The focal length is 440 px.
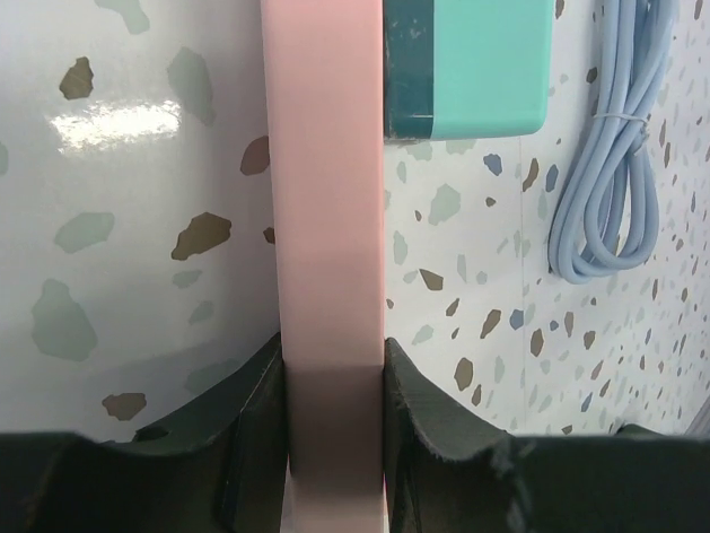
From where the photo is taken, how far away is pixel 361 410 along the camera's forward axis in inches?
4.78

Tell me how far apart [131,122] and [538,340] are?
246mm

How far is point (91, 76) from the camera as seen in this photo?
0.346ft

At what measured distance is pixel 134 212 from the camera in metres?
0.117

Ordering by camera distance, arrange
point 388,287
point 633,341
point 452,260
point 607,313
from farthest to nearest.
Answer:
point 633,341 > point 607,313 > point 452,260 > point 388,287

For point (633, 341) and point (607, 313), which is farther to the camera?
point (633, 341)

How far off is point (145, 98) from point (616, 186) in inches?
9.98

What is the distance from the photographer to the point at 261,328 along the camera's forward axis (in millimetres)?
146

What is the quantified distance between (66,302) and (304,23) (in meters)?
0.089

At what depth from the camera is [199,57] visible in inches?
4.72

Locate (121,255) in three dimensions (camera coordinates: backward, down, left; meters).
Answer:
(-0.116, -0.003, 0.062)

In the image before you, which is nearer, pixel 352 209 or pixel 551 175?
pixel 352 209

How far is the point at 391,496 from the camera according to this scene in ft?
0.373

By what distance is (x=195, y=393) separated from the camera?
13.6cm

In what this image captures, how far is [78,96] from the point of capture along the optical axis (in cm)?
10.5

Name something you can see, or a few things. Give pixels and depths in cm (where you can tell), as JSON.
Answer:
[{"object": "teal plug", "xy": [471, 63], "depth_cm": 11.7}, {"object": "pink strip", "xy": [327, 199], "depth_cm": 10.7}, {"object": "coiled blue cable", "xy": [606, 176]}]

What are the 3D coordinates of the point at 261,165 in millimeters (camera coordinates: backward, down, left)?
(-137, -31, 29)

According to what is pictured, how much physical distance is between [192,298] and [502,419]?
204 mm
